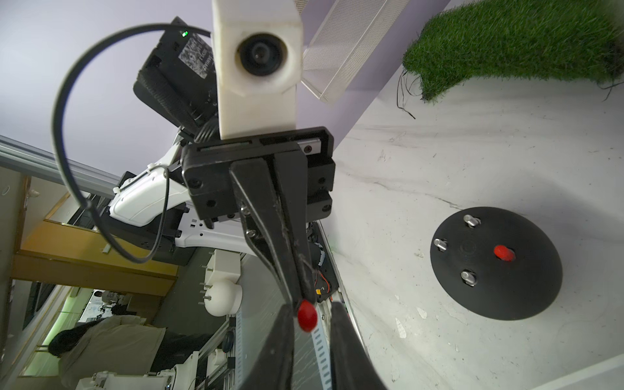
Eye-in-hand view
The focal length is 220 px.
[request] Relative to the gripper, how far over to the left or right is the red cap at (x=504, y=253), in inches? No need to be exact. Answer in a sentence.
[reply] In the left-right direction, the red cap at (x=504, y=253) is displaced from the claw by 7 inches right.
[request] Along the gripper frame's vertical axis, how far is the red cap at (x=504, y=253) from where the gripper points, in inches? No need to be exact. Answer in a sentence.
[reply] In the end effector's frame, the vertical correction needed to align with the red cap at (x=504, y=253) is 2 inches down.
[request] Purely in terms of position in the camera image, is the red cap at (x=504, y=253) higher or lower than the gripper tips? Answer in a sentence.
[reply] In the camera image, the red cap at (x=504, y=253) appears higher than the gripper tips.
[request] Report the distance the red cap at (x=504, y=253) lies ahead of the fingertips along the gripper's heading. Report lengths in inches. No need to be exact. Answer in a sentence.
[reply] To be level with the red cap at (x=504, y=253), the gripper must still advance 4 inches.
